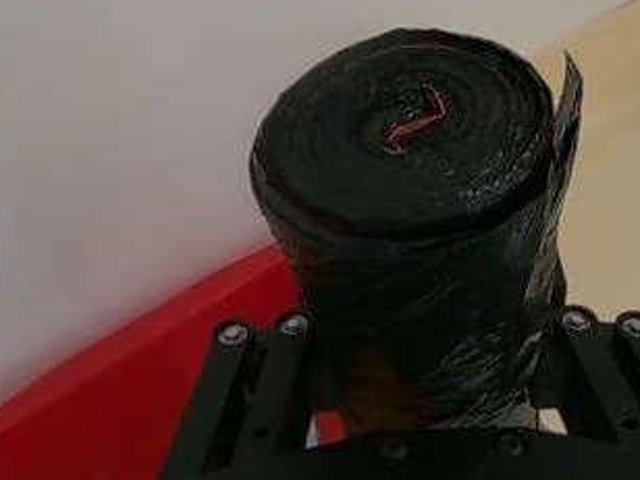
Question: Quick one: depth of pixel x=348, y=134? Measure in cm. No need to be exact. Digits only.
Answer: 12

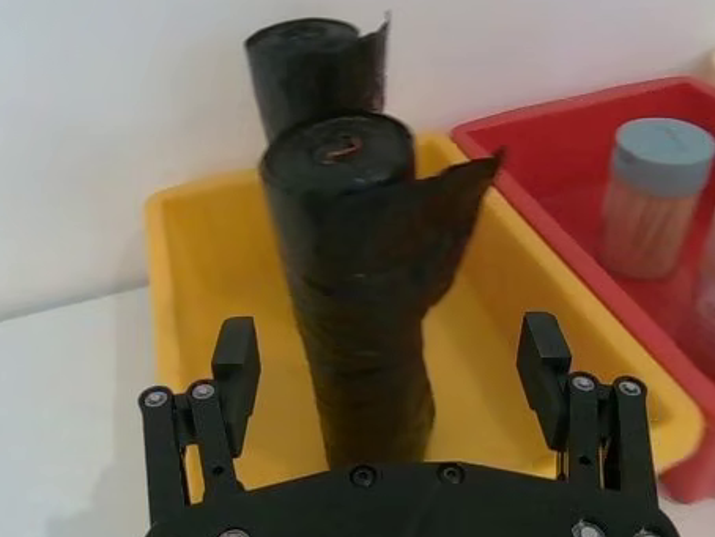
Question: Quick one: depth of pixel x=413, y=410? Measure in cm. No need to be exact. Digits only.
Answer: 24

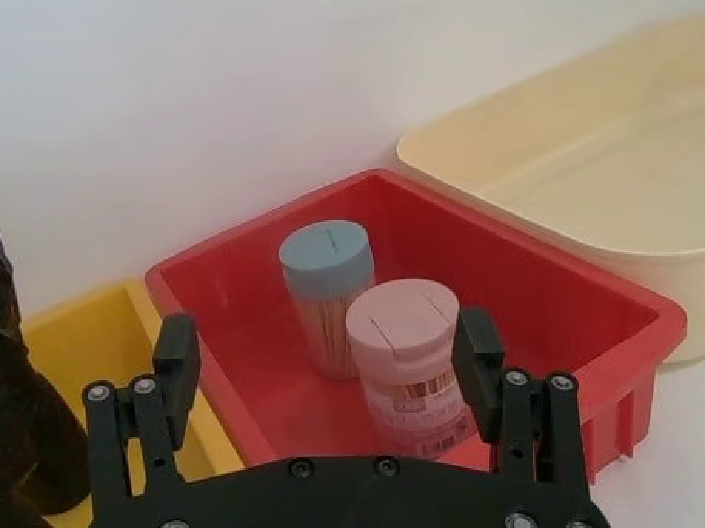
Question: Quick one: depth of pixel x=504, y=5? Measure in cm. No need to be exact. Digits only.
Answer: 47

